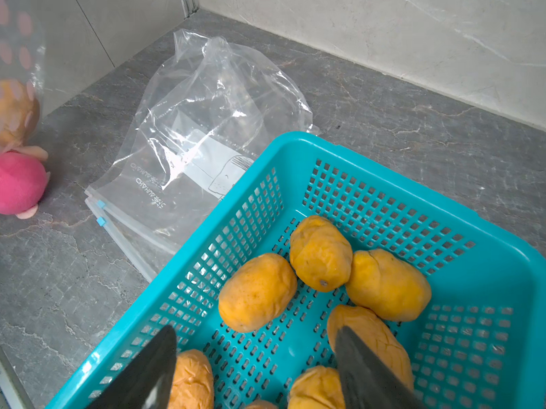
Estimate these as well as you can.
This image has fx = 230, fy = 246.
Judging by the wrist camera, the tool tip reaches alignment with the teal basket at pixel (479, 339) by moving down.
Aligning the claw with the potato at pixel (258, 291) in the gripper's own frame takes 2 mm to the left and 88 mm down.
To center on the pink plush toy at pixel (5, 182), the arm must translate left.
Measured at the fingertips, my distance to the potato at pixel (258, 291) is 139 mm.
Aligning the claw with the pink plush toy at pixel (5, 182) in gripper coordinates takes 369 mm to the left and 33 mm down.
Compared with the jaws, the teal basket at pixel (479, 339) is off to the right.
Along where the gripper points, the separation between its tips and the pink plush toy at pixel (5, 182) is 245 mm.
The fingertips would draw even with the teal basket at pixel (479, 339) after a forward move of 62 mm.
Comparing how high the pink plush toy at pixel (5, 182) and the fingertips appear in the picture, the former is higher.
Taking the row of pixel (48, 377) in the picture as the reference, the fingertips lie above it.
